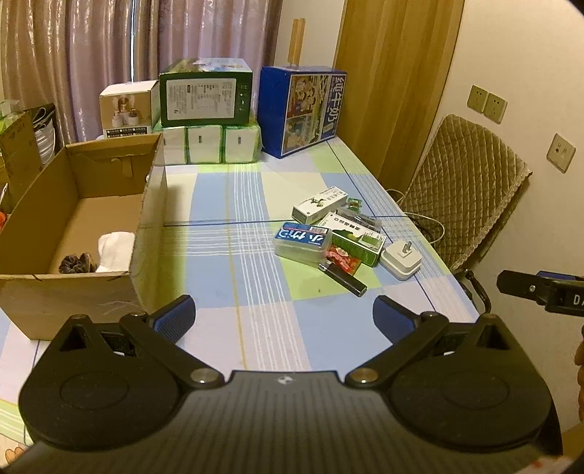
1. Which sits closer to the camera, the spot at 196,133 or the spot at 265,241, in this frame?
The spot at 265,241
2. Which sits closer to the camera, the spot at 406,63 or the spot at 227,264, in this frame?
The spot at 227,264
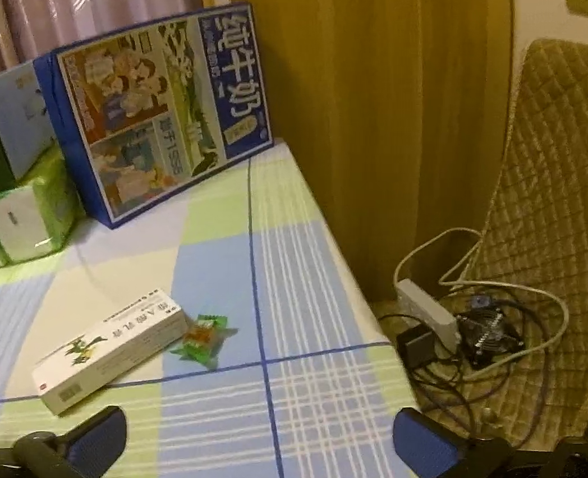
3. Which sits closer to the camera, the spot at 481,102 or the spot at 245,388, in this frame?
The spot at 245,388
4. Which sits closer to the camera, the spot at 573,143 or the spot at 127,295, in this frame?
The spot at 127,295
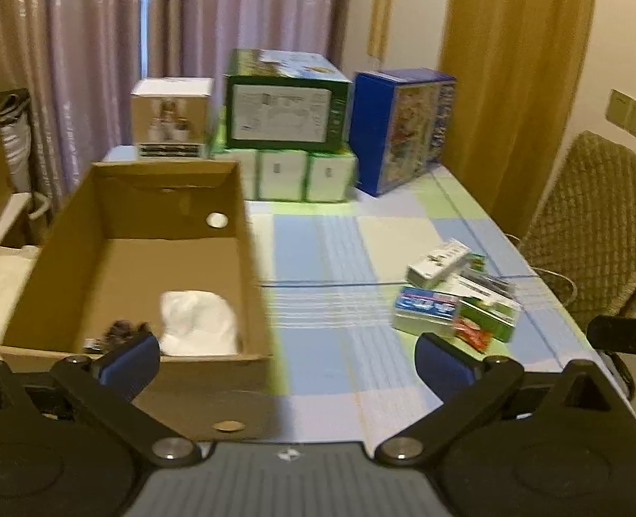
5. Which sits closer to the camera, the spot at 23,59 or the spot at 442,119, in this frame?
The spot at 442,119
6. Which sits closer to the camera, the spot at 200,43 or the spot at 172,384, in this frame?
The spot at 172,384
